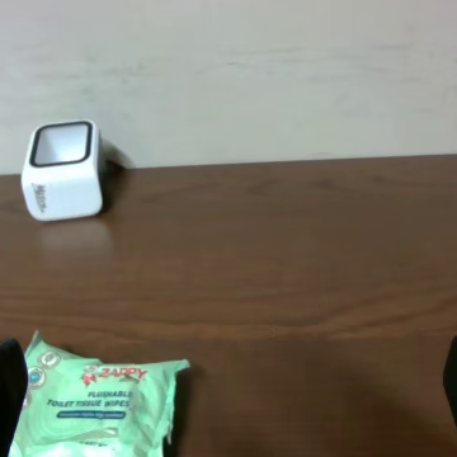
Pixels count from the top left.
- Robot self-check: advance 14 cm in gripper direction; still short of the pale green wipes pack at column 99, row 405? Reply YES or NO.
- NO
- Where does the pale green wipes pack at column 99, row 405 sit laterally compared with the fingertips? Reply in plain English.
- Laterally, the pale green wipes pack at column 99, row 405 lies away from the gripper tips by 79 mm left.
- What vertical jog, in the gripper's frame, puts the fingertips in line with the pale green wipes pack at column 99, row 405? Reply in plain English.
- For the arm to point straight at the pale green wipes pack at column 99, row 405, its up/down shift in the tool frame is 126 mm down.
